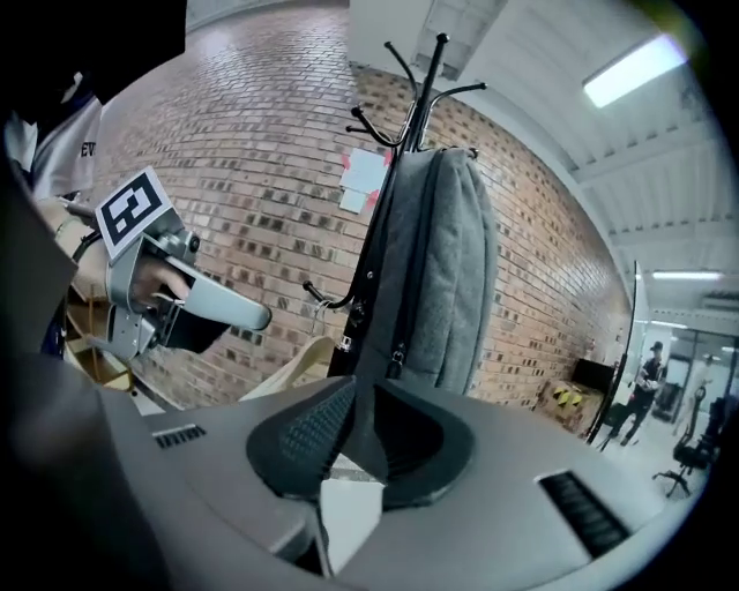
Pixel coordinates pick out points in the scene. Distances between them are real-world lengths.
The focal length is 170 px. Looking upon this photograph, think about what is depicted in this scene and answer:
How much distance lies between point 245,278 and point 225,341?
294 millimetres

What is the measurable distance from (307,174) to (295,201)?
13.2 cm

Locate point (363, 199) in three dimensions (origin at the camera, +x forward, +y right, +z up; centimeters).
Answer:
(66.5, -1.8, 38.3)

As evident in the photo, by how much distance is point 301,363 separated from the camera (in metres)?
0.288

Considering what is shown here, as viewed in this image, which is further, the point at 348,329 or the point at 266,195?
the point at 266,195

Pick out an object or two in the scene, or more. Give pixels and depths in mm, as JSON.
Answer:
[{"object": "bag", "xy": [445, 266], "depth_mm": 121}]

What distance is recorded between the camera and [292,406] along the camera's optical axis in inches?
2.54

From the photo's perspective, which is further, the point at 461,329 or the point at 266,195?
the point at 266,195

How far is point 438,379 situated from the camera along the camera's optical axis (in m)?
0.126

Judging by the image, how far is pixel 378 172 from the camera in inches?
26.16

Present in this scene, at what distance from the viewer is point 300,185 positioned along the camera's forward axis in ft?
2.075

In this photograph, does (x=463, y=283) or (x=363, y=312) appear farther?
(x=363, y=312)

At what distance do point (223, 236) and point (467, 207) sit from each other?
86.3 centimetres

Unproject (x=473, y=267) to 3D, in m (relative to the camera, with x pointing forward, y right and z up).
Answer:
(0.130, 0.088, 0.021)

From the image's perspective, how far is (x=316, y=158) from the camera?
632mm

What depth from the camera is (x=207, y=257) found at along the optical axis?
59.6 centimetres

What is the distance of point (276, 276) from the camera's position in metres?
0.643

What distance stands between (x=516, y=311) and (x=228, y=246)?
4.791 feet
